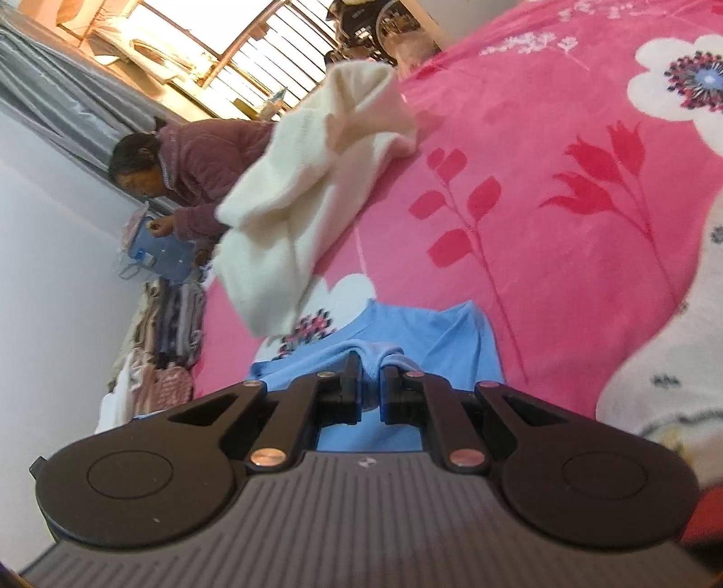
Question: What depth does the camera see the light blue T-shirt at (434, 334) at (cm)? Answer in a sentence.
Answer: Measured from the camera, the light blue T-shirt at (434, 334) is 26.7 centimeters away.

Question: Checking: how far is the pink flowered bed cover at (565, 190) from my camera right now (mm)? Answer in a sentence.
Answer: The distance from the camera to the pink flowered bed cover at (565, 190) is 272 millimeters.

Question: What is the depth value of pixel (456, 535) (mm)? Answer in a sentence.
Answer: The distance between the lens and pixel (456, 535) is 40 millimeters.

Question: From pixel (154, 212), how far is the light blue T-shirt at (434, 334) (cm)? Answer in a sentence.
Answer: Pixel (154, 212) and the light blue T-shirt at (434, 334) sit about 174.0 centimeters from each other.

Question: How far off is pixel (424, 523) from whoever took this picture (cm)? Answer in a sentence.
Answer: In camera coordinates, pixel (424, 523) has a depth of 4.3 centimeters.

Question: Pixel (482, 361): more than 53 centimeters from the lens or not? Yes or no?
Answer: no

